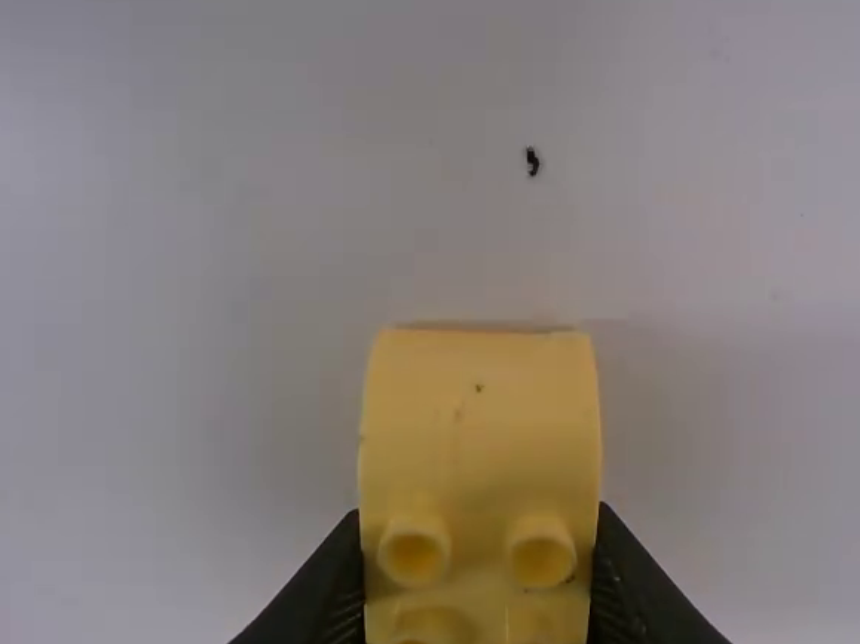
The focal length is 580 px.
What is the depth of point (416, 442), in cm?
7.6
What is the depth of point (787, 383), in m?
0.101
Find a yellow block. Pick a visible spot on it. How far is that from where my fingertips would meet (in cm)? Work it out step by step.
Where the fingertips would meet: at (477, 539), depth ≈ 9.5 cm
Yellow block: at (480, 431), depth ≈ 7.6 cm
Forward = object depth − fingertip depth = 7.6 − 9.5 = -1.9 cm
Right of the fingertips ≈ 0.0 cm
Down from the fingertips ≈ -2.1 cm
Distance = √(forward² + right² + down²) = √((-1.9)² + 0.0² + (-2.1)²) = 2.8 cm
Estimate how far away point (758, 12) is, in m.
0.077
